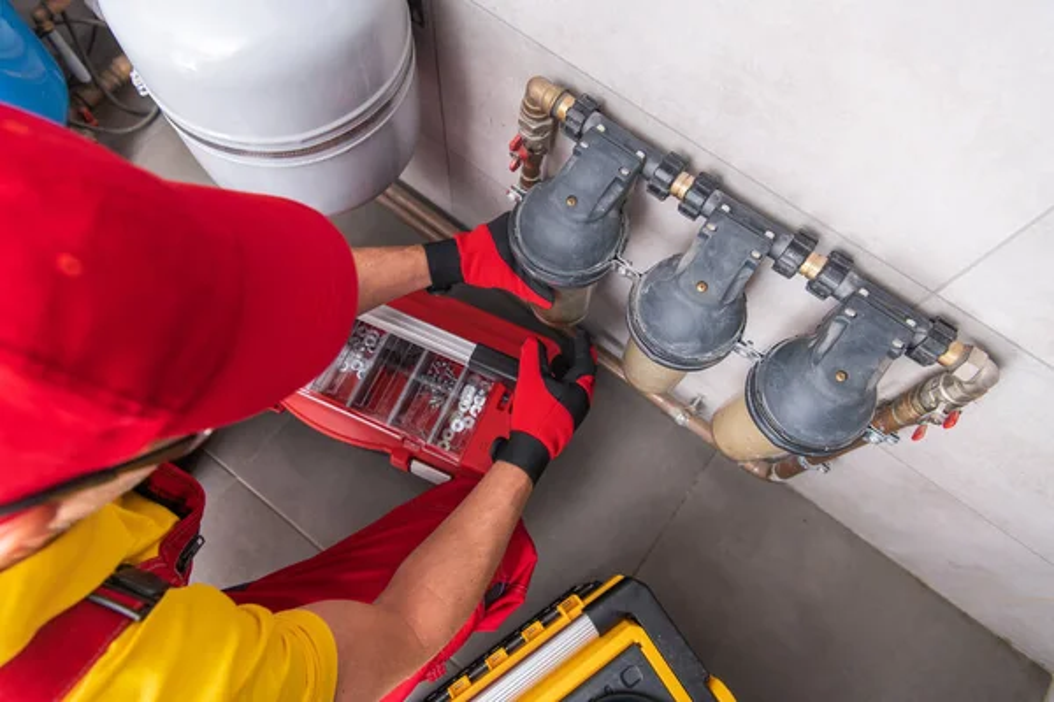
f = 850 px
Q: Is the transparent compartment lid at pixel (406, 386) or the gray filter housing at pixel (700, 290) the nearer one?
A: the gray filter housing
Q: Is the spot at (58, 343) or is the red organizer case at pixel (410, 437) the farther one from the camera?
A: the red organizer case at pixel (410, 437)
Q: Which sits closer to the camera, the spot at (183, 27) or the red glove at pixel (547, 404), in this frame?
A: the spot at (183, 27)
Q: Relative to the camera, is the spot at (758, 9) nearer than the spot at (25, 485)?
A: no
